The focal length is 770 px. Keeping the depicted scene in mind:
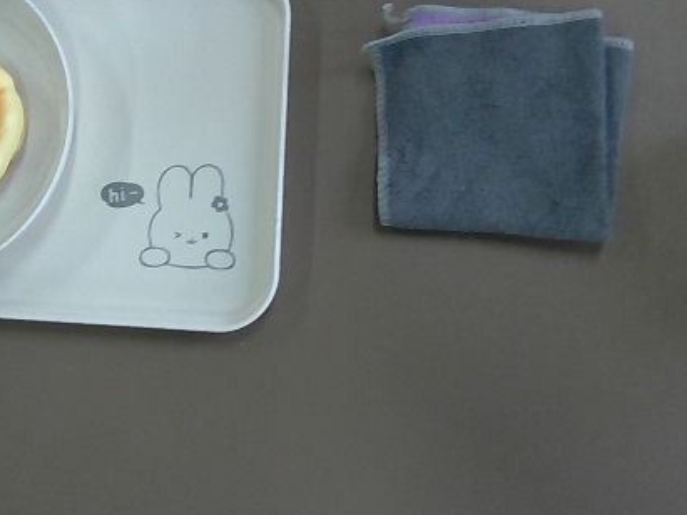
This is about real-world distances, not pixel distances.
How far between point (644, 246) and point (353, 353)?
16.7 centimetres

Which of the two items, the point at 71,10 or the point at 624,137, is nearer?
the point at 624,137

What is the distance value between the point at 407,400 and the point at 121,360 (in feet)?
0.563

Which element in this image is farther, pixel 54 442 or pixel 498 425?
pixel 54 442

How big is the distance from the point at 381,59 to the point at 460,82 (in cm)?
4.7

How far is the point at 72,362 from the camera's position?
46.7 cm

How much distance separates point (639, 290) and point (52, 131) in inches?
14.00

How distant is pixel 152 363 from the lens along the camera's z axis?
0.459m

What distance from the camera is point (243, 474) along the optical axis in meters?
0.447

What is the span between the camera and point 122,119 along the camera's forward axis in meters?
0.470

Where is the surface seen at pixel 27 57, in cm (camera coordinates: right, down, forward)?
(-20.1, -12.7, 47.4)

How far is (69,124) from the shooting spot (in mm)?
448

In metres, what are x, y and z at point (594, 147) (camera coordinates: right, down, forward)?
(0.133, -0.059, 0.420)

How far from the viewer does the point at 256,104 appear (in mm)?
459

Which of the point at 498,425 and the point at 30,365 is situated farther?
the point at 30,365

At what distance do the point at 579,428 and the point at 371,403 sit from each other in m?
0.110

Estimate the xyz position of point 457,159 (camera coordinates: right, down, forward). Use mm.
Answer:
(63, -54, 432)

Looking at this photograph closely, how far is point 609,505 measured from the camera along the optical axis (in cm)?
41.8

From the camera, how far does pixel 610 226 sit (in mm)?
414

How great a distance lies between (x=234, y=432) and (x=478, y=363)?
0.144 meters

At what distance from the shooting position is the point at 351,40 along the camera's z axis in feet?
1.491
